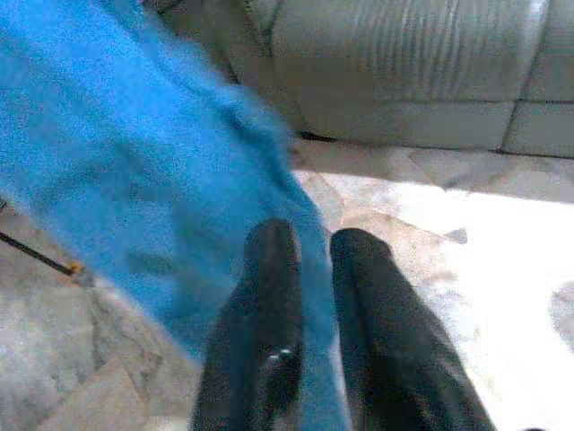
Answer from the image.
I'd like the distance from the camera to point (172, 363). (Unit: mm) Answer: I'd say 843 mm.
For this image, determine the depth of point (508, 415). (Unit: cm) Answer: Roughly 63.5 cm from the viewpoint.
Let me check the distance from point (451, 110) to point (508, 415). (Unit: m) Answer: They're about 0.624 m apart.
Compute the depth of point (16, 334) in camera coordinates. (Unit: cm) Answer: Roughly 101.0 cm from the viewpoint.
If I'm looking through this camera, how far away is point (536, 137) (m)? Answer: It's roughly 0.854 m from the lens.
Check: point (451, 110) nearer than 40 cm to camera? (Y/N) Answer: N
